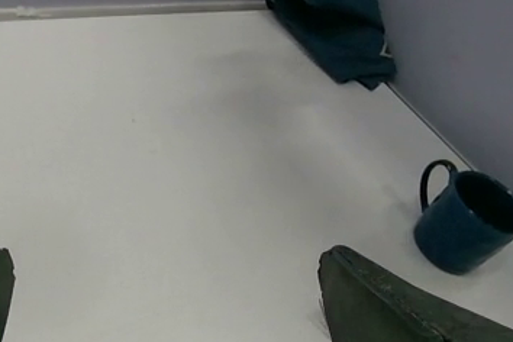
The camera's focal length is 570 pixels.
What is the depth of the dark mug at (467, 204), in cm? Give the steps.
True size ≈ 11.2 cm
Edge pixels: (418, 246), (496, 181)
Apparent size = √((496 − 418)² + (246 − 181)²) = 102 px
Depth = focal length × true size ÷ apparent size = 570 × 11.2 ÷ 102 = 62.6 cm
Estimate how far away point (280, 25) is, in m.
0.901
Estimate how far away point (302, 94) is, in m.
0.783
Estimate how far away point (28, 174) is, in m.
0.536
